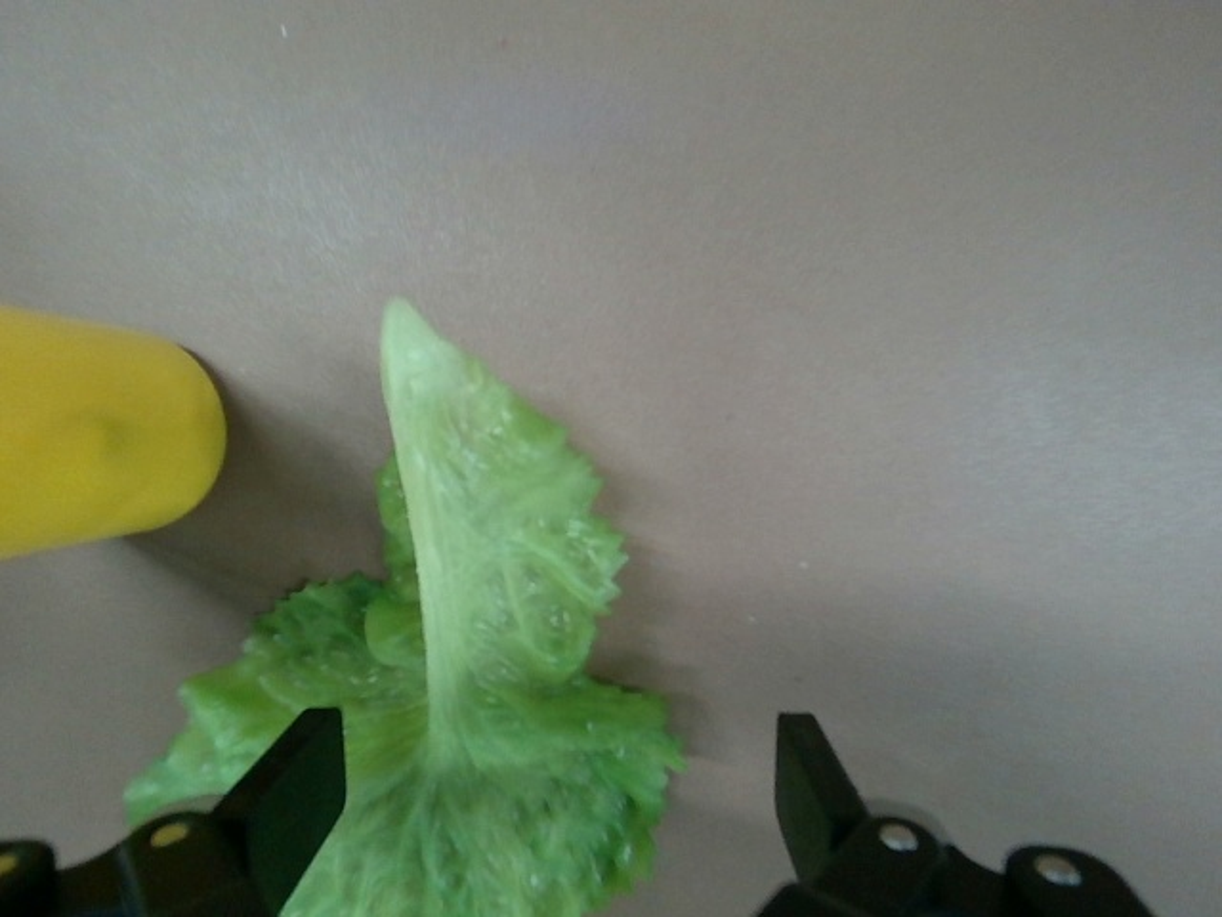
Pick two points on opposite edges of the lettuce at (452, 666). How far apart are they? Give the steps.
Real span ≈ 9.7 cm
Edges: (306, 587), (665, 782)
Span in the image = √((665 - 306)² + (782 - 587)²) = 409 px
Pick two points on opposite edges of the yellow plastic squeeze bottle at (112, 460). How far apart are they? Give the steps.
Real span ≈ 4.2 cm
Edges: (112, 327), (112, 535)
Span in the image = 535 - 327 = 208 px
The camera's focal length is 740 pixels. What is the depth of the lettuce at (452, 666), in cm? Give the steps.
Depth = focal length · real span / span in the image = 740 · 9.7 / 409 = 17.6 cm
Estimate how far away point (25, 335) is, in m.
0.12
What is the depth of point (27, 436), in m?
0.11
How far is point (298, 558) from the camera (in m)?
0.18
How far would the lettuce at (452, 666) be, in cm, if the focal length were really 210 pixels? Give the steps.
Depth = focal length · real span / span in the image = 210 · 9.7 / 409 = 5.0 cm
